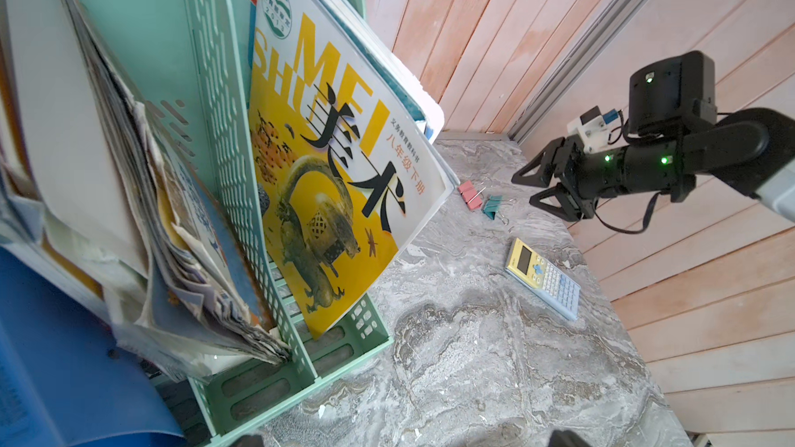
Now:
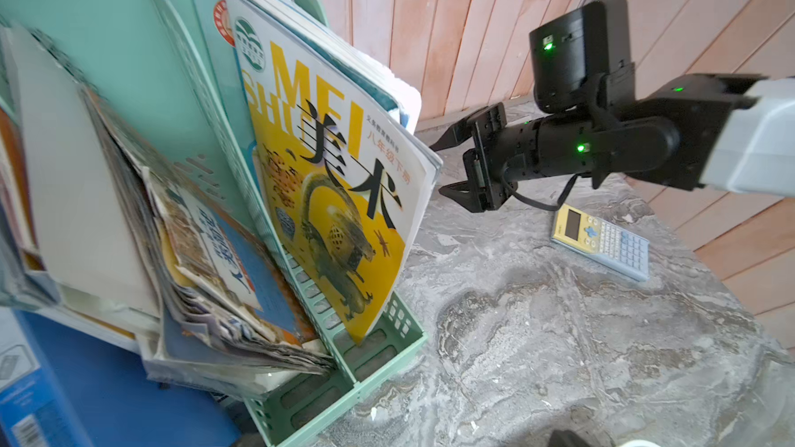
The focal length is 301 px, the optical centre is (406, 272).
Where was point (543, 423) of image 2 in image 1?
[478, 436]
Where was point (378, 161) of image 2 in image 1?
[391, 164]
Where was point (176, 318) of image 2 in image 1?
[167, 282]
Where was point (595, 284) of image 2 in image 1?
[535, 317]
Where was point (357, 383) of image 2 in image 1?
[319, 379]
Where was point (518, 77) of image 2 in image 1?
[497, 115]
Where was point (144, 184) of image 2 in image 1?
[137, 123]
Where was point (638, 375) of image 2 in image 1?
[559, 402]
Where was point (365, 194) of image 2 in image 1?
[366, 192]
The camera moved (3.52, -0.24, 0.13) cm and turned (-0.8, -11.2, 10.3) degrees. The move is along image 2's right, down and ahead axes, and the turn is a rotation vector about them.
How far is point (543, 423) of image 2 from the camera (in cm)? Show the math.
Same point in image 1: (478, 436)
Lens distortion: small, but non-square pixels can throw off triangulation
Depth ≈ 36.6 cm
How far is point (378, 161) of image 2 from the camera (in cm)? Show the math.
Same point in image 1: (391, 164)
Lens distortion: small
Without the rotation = (391, 164) rotated by (0.8, 11.2, -10.3) degrees = (430, 158)
Parallax in x = 430 - 378 = 52 px
Pixels from centre = 430 - 406 = 24 px
Depth = (focal length × move right - pixels from centre × move ahead) / parallax = (301 × 3.52 - 24 × 0.13) / 52 = (1059.52 - 3.12) / 52 = 1056.4 / 52 = 20.3 cm
